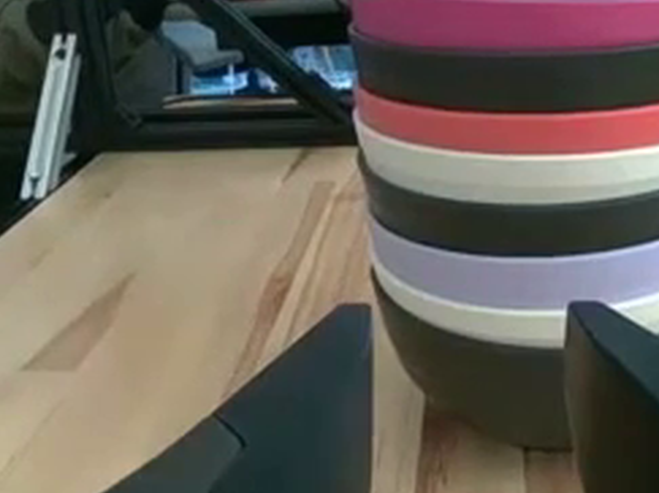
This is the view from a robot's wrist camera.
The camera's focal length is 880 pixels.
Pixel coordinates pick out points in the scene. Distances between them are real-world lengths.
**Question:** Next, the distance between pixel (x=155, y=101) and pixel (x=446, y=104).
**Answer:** 623 mm

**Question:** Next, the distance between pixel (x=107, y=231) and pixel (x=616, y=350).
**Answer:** 588 mm

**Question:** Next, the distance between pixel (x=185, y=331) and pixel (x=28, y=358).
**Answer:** 84 mm

